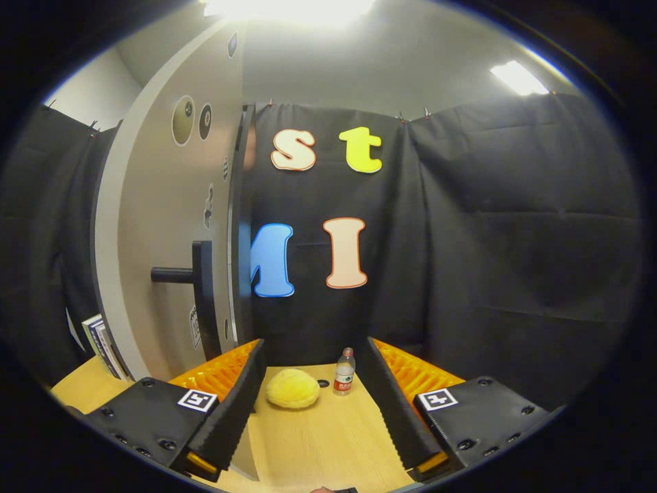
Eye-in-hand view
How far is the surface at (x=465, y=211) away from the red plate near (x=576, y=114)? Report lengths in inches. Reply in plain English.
I don't see any red plate in this image.

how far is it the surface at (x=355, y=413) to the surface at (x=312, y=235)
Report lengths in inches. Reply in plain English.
Somewhere around 29.3 in.

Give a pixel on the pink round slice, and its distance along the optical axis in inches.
This photo doesn't show any pink round slice.

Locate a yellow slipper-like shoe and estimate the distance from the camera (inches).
(x=291, y=387), 21.4 in

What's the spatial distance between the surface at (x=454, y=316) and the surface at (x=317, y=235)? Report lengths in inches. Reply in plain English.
Estimated: 25.2 in.

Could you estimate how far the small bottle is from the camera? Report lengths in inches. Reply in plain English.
23.5 in or so.

